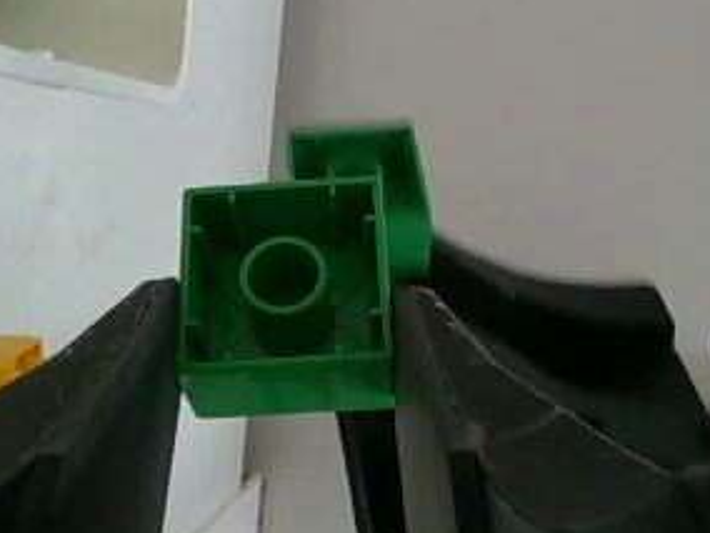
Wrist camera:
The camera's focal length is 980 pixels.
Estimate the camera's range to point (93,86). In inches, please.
10.7 inches.
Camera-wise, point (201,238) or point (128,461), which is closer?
Point (128,461).
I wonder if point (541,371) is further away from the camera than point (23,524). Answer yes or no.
Yes.
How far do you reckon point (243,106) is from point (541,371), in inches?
17.9 inches.
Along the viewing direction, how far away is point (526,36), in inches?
30.2 inches.
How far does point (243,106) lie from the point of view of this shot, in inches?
27.1 inches.
